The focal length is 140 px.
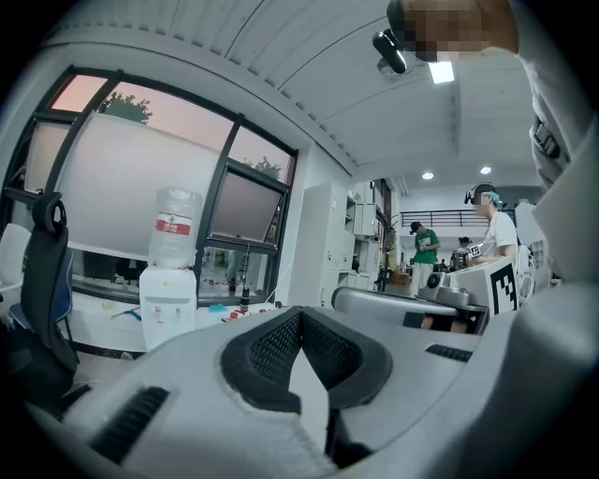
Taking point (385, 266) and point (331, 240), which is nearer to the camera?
point (331, 240)

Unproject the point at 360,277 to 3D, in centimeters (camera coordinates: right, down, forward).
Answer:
(73.4, 47.9, 157.4)

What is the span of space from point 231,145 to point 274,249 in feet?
4.343

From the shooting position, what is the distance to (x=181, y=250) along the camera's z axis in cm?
65.1

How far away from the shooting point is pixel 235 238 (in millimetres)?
1410

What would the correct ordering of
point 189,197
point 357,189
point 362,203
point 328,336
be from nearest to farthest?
point 328,336 < point 189,197 < point 362,203 < point 357,189

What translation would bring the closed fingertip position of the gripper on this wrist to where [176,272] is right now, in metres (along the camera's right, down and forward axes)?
(-0.696, 0.145, 0.522)

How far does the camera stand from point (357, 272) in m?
1.748

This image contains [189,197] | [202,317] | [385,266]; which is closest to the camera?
[189,197]

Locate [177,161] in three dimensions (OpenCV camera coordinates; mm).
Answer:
(-1182, -739, 1015)

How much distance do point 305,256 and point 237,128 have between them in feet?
5.541

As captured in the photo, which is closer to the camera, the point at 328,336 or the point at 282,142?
the point at 328,336

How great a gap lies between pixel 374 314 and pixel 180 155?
1766 millimetres

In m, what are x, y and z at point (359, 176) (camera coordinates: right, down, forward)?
(1.189, -1.204, 2.525)

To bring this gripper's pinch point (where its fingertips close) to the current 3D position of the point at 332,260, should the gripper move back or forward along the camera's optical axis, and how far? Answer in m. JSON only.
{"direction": "forward", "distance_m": 1.273}

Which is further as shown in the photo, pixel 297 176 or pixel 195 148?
pixel 297 176

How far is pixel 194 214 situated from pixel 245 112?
1.518 meters

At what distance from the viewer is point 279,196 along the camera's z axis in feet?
6.147

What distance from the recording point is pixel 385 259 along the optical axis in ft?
7.256

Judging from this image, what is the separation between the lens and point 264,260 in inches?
74.77

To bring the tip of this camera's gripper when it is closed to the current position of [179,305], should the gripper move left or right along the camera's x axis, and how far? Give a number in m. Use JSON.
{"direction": "left", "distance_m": 0.670}

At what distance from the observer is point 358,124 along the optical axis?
163.0cm

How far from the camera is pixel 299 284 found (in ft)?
4.774

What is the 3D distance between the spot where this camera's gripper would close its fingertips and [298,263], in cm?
143.8

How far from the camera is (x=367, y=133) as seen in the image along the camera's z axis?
1743 millimetres

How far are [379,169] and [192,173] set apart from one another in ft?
9.342

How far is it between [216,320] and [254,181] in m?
1.540
